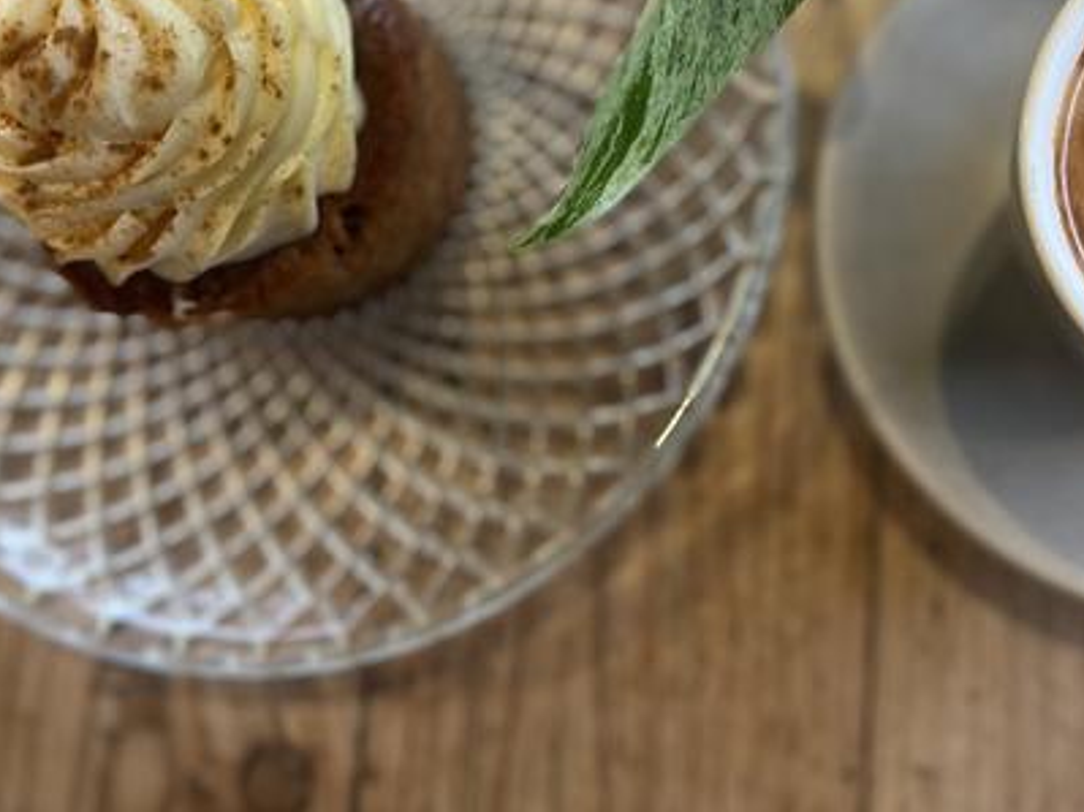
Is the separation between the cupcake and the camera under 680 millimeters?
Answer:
Yes.
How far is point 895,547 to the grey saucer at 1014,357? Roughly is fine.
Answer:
Approximately 45 millimeters.
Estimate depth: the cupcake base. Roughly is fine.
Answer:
Looks like 443 millimeters.
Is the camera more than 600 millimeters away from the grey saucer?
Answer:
No.
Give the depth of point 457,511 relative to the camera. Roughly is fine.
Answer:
About 474 millimeters from the camera.
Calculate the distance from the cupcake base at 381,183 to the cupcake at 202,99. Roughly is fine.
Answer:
roughly 40 millimeters
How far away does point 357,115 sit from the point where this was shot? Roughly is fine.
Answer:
It's about 438 millimeters away.
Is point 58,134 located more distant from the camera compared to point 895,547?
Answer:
No.
